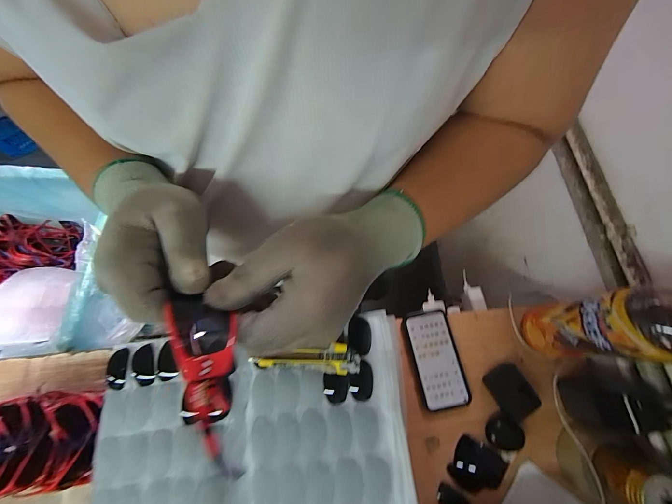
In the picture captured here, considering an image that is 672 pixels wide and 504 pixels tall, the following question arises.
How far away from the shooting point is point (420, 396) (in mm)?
506

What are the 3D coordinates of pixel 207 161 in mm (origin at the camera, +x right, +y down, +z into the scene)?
(-101, -71, 231)

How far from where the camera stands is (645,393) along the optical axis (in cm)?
41.4

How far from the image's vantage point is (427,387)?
0.505 meters

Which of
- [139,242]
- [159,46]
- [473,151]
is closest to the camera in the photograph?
[159,46]

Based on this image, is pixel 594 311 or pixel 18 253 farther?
pixel 18 253

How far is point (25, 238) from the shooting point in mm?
933

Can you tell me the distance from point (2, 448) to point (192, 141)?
57.8 centimetres

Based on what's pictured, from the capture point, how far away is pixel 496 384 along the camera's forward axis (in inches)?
19.80

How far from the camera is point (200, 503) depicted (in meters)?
0.364

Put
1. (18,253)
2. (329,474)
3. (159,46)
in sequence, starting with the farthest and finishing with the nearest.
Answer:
(18,253)
(329,474)
(159,46)

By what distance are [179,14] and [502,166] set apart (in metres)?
0.249

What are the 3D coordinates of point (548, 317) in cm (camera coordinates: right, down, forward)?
(34.3, 10.5, 47.2)

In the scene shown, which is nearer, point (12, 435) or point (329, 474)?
point (329, 474)

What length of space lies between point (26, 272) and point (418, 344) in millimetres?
1184

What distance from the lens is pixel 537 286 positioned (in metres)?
0.670

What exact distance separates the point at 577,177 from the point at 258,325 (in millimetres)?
571

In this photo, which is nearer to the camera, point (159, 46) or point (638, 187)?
point (159, 46)

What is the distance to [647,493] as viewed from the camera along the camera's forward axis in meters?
0.369

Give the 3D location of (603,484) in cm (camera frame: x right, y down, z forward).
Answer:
(37.7, 32.9, 41.4)

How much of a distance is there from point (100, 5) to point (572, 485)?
76.4 cm

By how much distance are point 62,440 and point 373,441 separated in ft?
1.502

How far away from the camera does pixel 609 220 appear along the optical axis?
445mm
